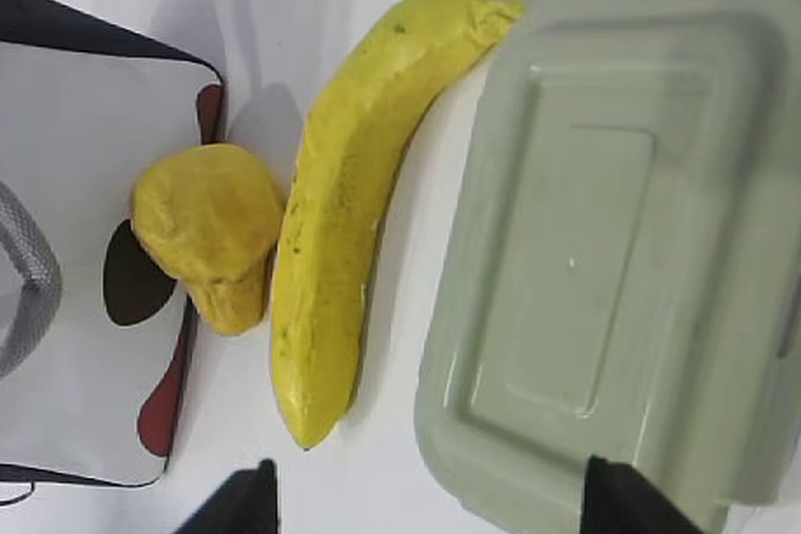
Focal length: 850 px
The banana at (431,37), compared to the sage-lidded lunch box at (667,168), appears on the left side in the image.
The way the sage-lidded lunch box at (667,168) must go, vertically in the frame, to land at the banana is up.
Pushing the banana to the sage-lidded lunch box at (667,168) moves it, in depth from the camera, closer
